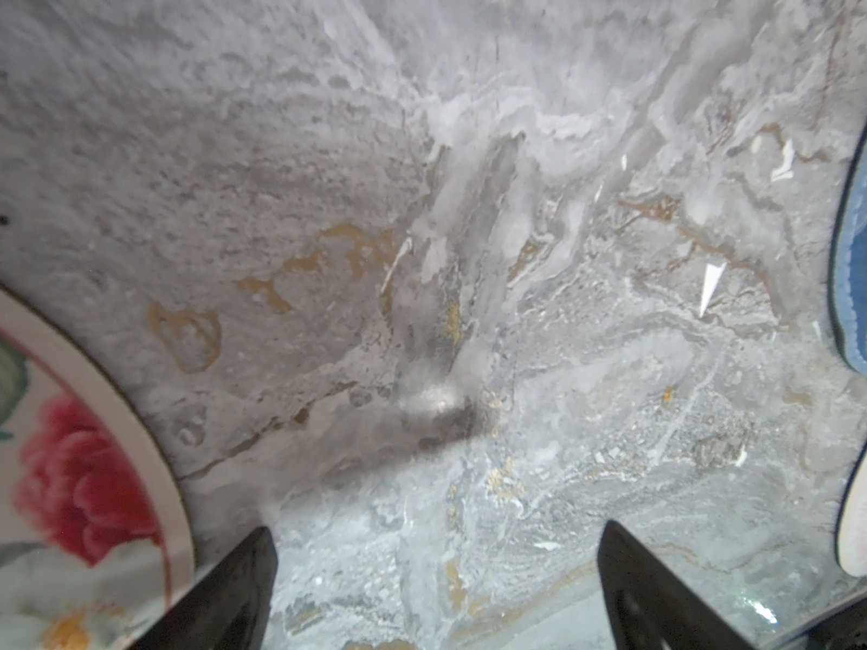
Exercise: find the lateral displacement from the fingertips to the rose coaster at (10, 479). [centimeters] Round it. left by 9 cm
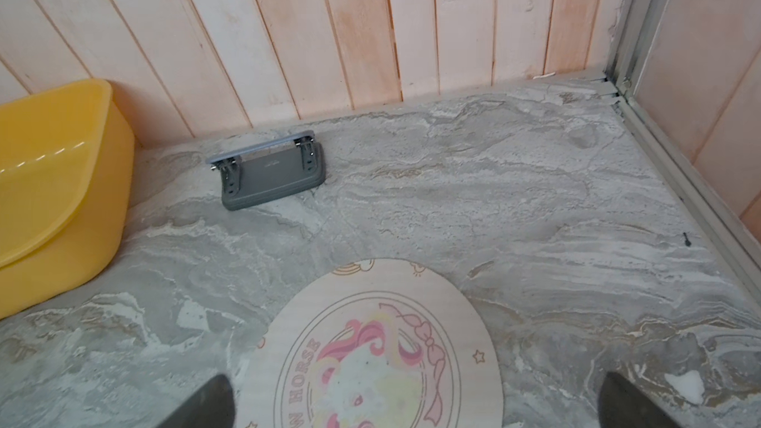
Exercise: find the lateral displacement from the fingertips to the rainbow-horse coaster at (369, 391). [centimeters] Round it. left by 4 cm
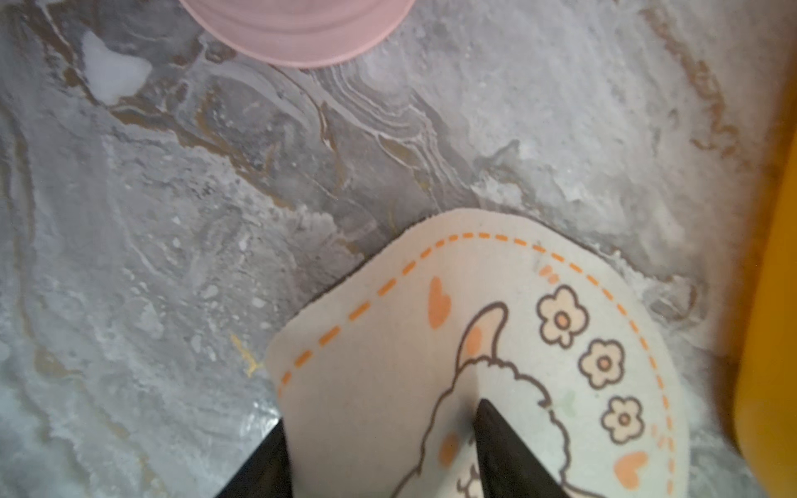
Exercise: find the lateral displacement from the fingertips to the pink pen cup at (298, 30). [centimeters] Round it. left by 3 cm
